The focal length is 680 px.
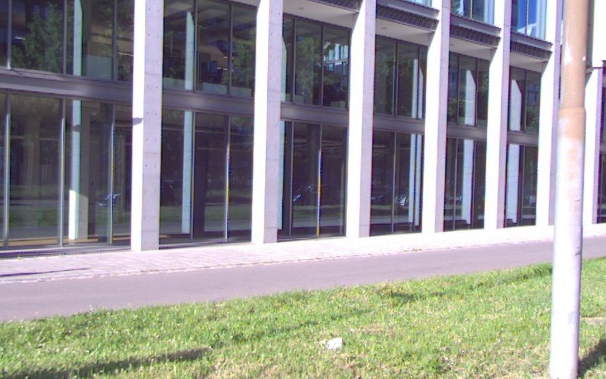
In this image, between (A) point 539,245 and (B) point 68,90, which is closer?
(B) point 68,90

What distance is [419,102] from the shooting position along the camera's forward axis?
83.9ft

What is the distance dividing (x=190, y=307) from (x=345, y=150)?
48.0 feet

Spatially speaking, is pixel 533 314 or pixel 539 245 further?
pixel 539 245

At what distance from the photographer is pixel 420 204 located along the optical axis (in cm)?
2841

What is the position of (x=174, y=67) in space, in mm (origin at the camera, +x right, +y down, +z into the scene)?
(-5626, -5110, 29146)

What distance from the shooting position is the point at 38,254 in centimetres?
1383

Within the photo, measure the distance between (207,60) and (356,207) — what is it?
6356 millimetres

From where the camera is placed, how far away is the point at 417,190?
84.3 ft

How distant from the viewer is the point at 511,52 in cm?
2633

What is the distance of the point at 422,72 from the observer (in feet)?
93.2

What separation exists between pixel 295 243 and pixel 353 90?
571 centimetres

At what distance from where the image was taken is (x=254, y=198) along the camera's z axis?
18.4 m

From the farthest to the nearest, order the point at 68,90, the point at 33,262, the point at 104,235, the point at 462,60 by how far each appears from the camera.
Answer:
the point at 462,60, the point at 104,235, the point at 68,90, the point at 33,262

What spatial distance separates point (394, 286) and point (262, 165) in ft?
26.2

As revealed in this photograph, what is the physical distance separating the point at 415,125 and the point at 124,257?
14.2 metres

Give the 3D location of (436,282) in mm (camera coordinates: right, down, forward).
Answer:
(2234, 1526, 11667)

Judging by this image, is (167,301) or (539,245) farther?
(539,245)

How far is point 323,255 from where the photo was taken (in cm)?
1563

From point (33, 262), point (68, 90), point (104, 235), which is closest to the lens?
point (33, 262)

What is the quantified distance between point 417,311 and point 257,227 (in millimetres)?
10490

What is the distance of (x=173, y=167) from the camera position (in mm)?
18394

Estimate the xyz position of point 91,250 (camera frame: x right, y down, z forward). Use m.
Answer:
(-4.80, 1.33, 14.95)
